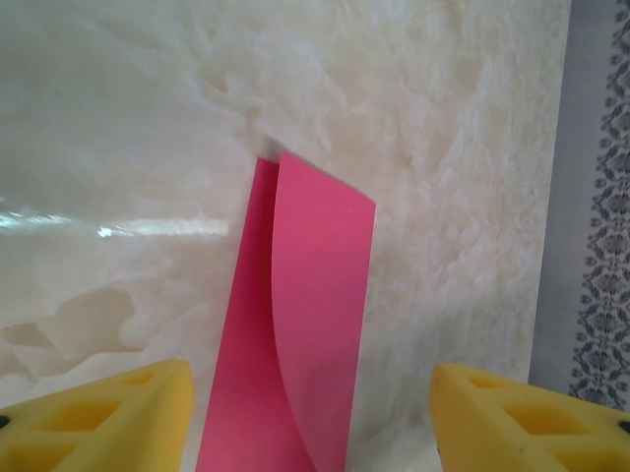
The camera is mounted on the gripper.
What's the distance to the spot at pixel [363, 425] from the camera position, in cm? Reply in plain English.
The spot at pixel [363, 425] has a depth from the camera of 26.8 cm.
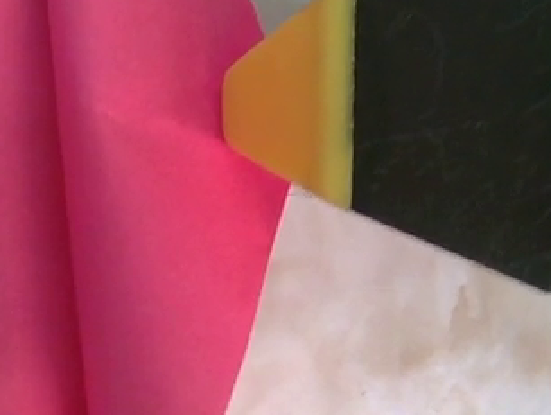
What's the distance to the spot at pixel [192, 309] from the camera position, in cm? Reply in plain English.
The spot at pixel [192, 309] has a depth from the camera of 14.1 cm.
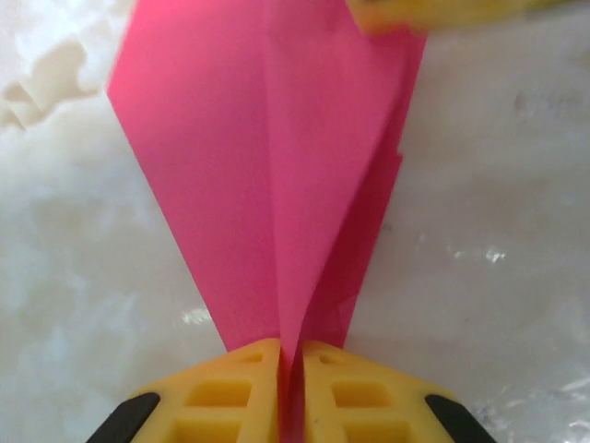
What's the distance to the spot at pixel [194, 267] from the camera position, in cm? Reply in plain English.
The spot at pixel [194, 267] has a depth from the camera of 11.1 cm.
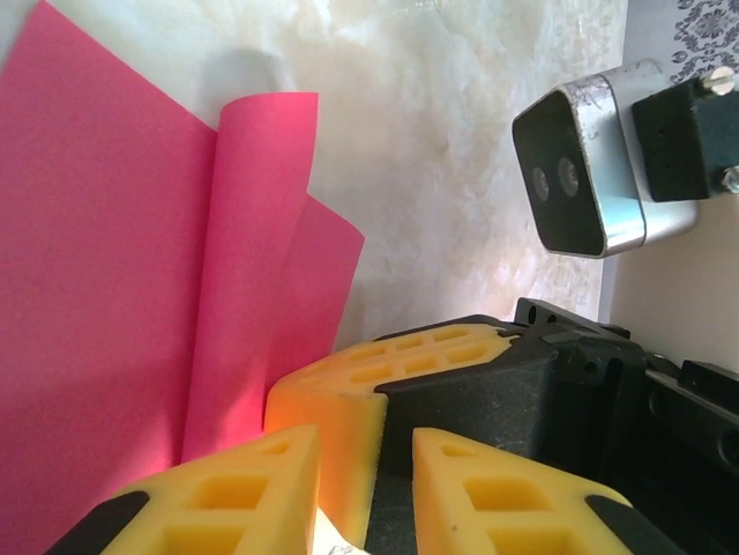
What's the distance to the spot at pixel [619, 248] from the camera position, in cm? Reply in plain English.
The spot at pixel [619, 248] has a depth from the camera of 10.4 cm.
